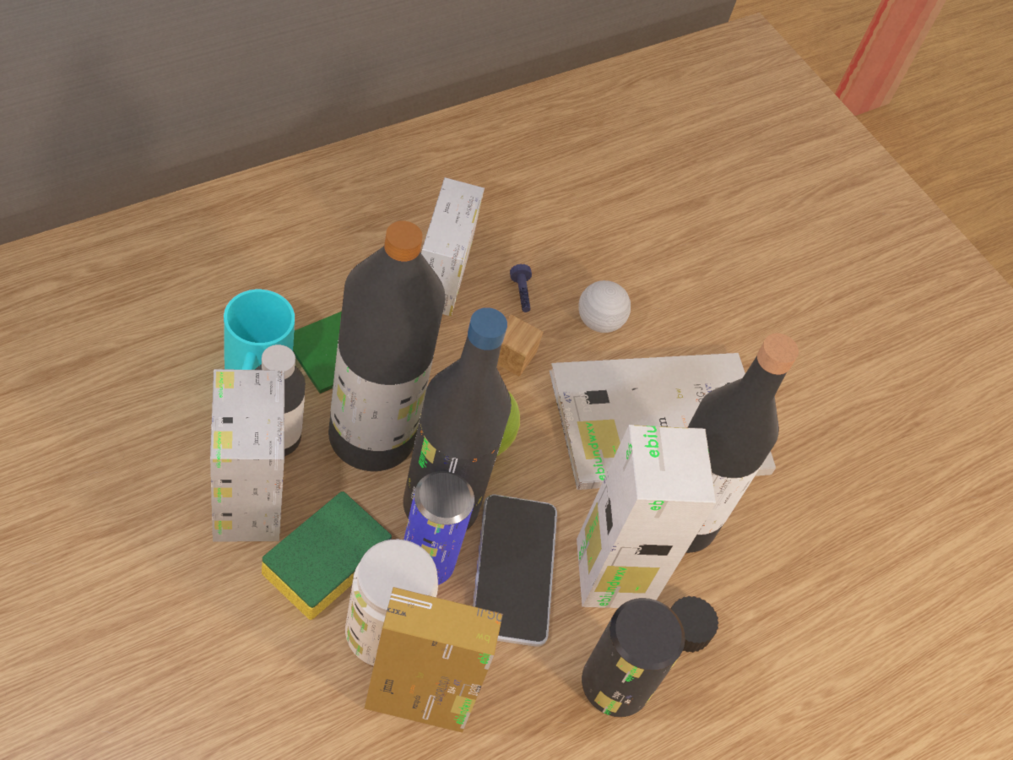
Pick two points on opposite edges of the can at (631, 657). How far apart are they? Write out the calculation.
True span ~ 6.3 cm
Endpoints: (601, 637), (663, 678)
Span in the image = sqrt((663 - 601)**2 + (678 - 637)**2) = 74 px
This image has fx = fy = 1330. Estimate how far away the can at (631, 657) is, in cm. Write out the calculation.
Depth = focal length * true span / span in the image = 1330 * 6.3 / 74 = 113.2 cm
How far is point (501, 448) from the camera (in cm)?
130.8
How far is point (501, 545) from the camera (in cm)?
128.5
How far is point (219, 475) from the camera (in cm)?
114.5
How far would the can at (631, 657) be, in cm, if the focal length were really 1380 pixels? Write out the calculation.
Depth = focal length * true span / span in the image = 1380 * 6.3 / 74 = 117.5 cm
